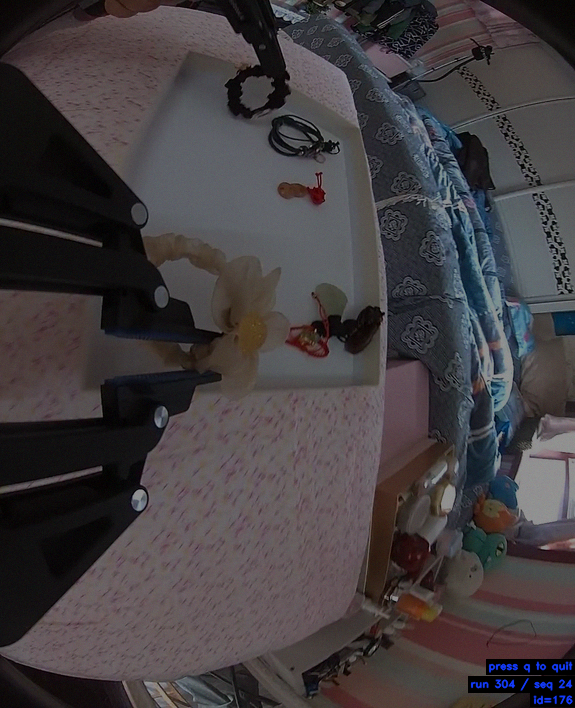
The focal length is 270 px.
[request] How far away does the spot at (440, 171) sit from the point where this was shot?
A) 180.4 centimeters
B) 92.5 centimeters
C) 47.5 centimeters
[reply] B
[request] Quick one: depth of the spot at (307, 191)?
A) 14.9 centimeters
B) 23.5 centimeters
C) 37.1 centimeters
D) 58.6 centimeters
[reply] B
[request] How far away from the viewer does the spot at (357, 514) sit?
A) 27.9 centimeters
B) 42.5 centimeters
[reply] A
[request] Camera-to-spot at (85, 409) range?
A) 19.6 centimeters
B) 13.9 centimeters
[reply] B
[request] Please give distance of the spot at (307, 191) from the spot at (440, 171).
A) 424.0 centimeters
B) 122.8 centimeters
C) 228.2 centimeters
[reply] B
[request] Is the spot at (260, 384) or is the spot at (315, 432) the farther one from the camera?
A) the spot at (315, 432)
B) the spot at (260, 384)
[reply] A
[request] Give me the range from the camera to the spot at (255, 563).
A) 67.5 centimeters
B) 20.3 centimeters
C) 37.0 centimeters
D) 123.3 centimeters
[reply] B
